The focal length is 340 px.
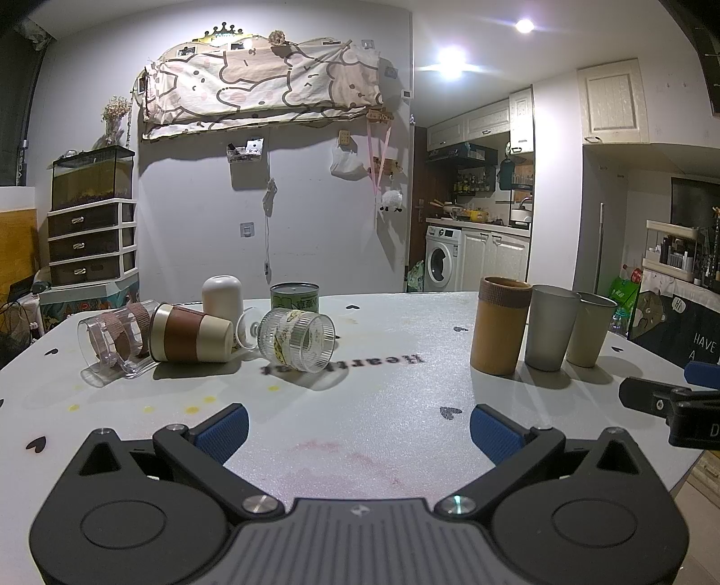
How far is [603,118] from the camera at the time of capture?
1159 millimetres

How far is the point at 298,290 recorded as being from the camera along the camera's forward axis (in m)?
0.479

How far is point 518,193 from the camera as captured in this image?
95.43 inches

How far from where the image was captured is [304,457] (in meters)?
0.268

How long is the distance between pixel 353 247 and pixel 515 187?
1.528 m

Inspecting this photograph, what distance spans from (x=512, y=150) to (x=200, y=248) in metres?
2.138

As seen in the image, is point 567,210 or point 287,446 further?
point 567,210

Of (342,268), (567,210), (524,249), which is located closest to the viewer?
(342,268)

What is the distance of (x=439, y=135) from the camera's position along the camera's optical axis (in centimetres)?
297.6

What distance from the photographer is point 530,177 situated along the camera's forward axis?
2005 millimetres

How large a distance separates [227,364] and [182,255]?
3.173 feet

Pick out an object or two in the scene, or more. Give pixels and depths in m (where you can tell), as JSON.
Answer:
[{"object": "brown band", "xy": [139, 319]}, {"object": "white rounded container", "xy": [222, 296], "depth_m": 0.442}, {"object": "ribbed clear glass", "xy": [299, 339]}, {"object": "green tin can", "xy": [295, 296], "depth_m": 0.465}, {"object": "brown-and-cream cup", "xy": [191, 333], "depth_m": 0.385}, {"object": "white table", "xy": [383, 386], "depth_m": 0.391}]

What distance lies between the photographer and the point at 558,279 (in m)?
1.762

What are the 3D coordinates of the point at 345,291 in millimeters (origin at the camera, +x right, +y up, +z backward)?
(-57, 153, -1396)

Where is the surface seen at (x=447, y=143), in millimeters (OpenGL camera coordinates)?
(871, 1830, -2892)

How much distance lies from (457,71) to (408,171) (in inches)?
47.45

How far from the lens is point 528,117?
1.731 m

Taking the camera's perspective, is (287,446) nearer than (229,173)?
Yes
